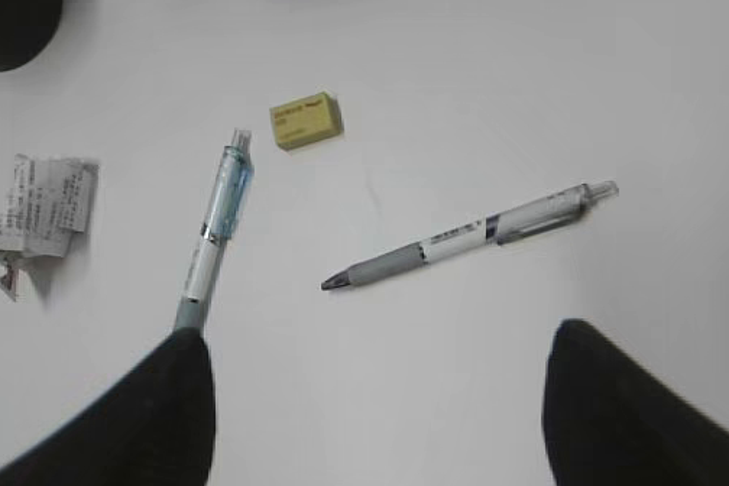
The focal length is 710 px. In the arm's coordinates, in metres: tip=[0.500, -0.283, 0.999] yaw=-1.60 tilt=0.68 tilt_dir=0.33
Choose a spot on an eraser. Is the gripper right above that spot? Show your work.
Eraser: at (305, 120)
Spot straight below the gripper: (503, 375)
Offset right in the picture: about -0.093 m
Offset up in the picture: about 0.128 m
Picture right, in the arm's axes = (cos(yaw), sin(yaw)) = (cos(-1.60), sin(-1.60)) = (-0.029, -1.000)
Picture up, in the arm's axes = (-sin(yaw), cos(yaw)) = (1.000, -0.029)
Move = offset right * picture right + offset up * picture up = -0.093 * (-0.029, -1.000) + 0.128 * (1.000, -0.029) = (0.131, 0.089) m
Goal = tip + move = (0.500, -0.283) + (0.131, 0.089) = (0.631, -0.194) m
Distance to move = sqrt(0.131^2 + 0.089^2) = 0.158 m
Lined up (within 0.02 m)? 0.158 >= 0.02, so no
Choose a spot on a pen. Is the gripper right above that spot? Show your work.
Pen: at (550, 213)
Spot straight below the gripper: (503, 375)
Offset right in the picture: about 0.025 m
Offset up in the picture: about 0.073 m
Picture right, in the arm's axes = (cos(yaw), sin(yaw)) = (cos(-1.60), sin(-1.60)) = (-0.029, -1.000)
Picture up, in the arm's axes = (-sin(yaw), cos(yaw)) = (1.000, -0.029)
Move = offset right * picture right + offset up * picture up = 0.025 * (-0.029, -1.000) + 0.073 * (1.000, -0.029) = (0.072, -0.027) m
Goal = tip + move = (0.500, -0.283) + (0.072, -0.027) = (0.572, -0.310) m
Distance to move = sqrt(0.072^2 + (-0.027)^2) = 0.077 m
Lined up (within 0.02 m)? 0.077 >= 0.02, so no
